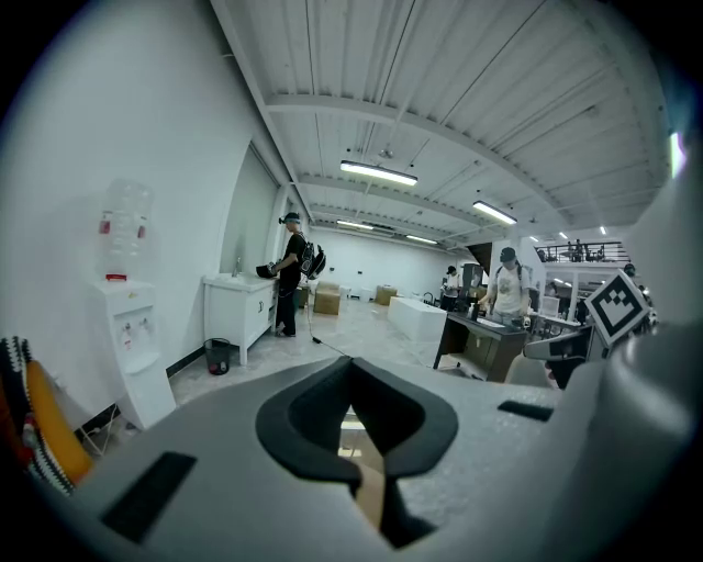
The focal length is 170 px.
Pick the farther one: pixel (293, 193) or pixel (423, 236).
pixel (423, 236)
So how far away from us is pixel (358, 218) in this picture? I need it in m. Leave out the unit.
4.65
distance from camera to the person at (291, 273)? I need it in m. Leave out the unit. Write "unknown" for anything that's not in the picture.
2.15
